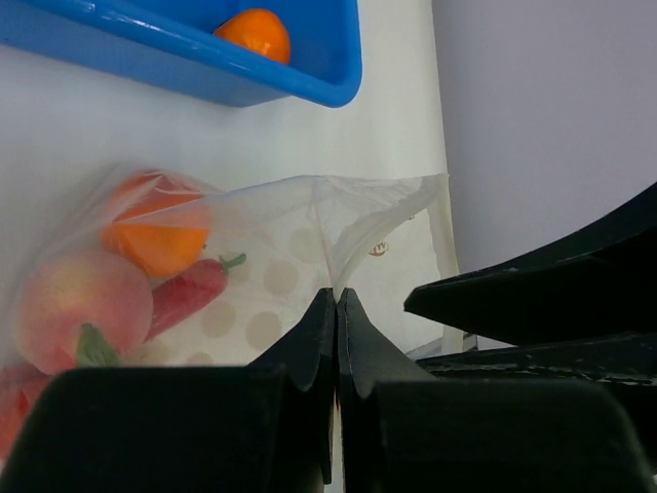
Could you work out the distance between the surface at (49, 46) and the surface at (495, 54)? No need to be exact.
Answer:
66 centimetres.
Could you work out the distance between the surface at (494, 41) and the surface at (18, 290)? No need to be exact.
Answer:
75 centimetres.
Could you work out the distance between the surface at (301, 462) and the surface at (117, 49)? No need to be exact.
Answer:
29 centimetres.
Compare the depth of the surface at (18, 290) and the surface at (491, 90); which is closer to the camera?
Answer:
The surface at (18, 290).
